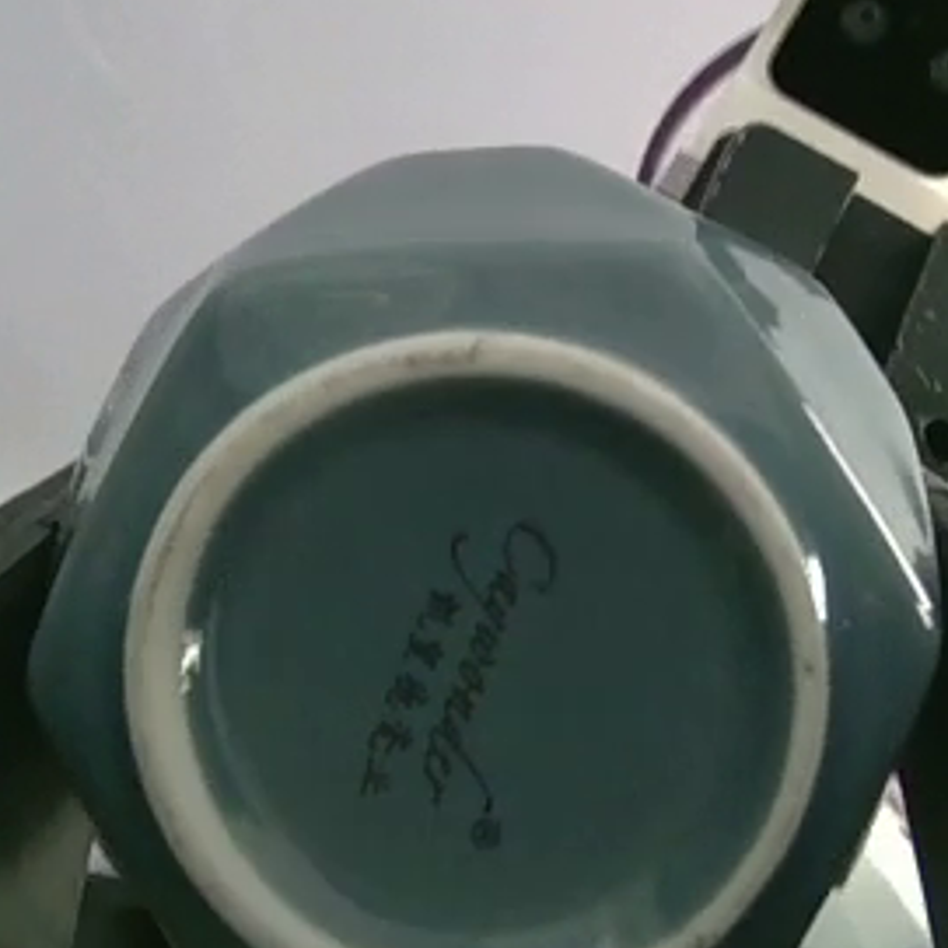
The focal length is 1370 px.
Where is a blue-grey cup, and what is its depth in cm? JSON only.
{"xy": [487, 645], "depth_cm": 9.0}
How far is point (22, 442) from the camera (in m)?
0.73
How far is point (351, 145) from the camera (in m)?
0.69
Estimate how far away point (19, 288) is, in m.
0.69
